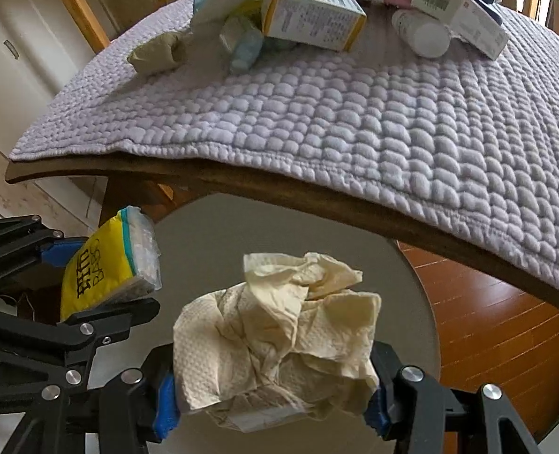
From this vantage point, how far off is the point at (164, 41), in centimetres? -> The point at (164, 41) sits about 18.5 centimetres away.
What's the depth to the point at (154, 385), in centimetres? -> Depth: 7.0 centimetres.
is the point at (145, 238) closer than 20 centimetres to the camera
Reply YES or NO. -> YES
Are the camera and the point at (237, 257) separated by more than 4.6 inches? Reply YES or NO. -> YES
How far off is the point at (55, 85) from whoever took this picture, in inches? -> About 42.9 inches from the camera.
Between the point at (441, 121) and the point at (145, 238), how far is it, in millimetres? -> Straight line: 163 millimetres.
